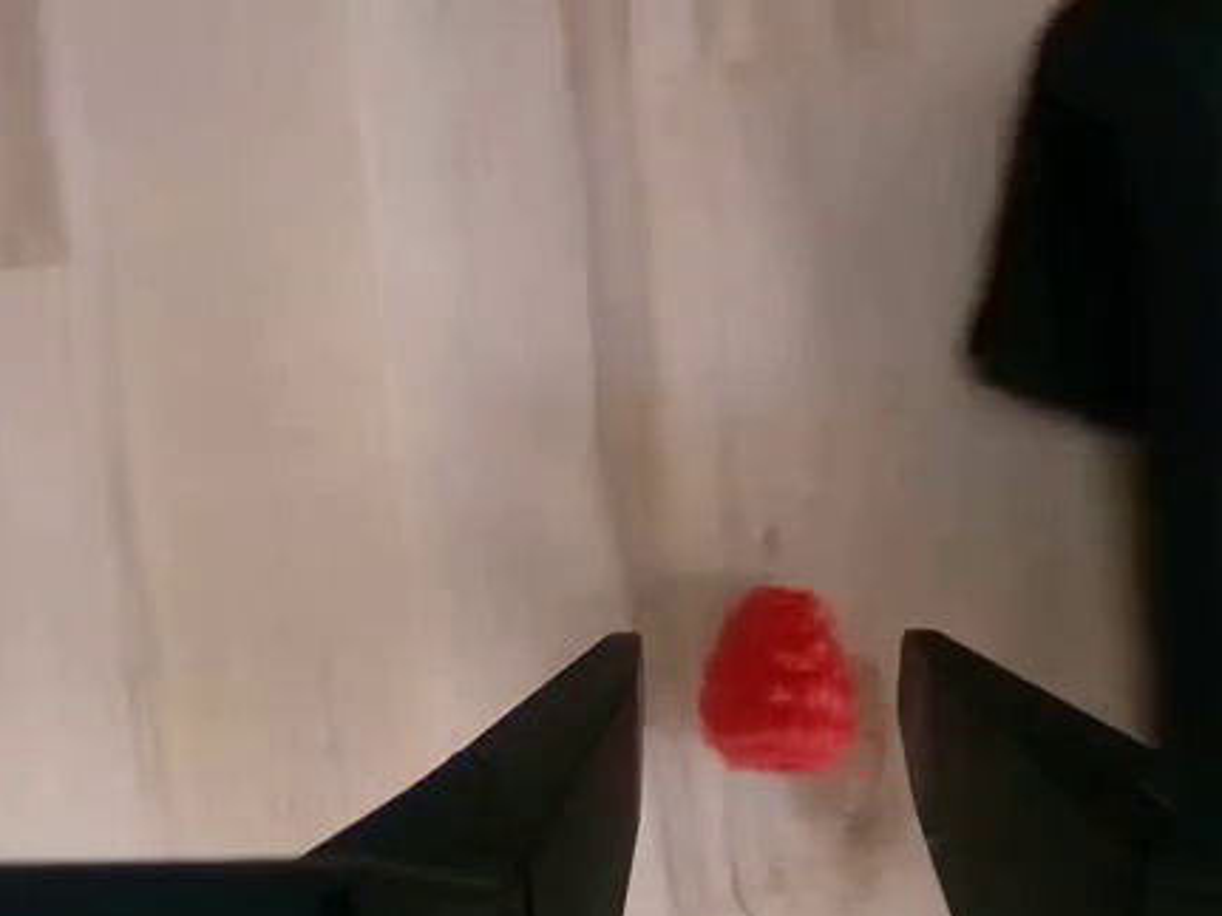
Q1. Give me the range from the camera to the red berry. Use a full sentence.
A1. In camera coordinates, the red berry has a depth of 13.3 cm.

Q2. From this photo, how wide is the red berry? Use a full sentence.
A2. The breadth of the red berry is about 2.3 cm.

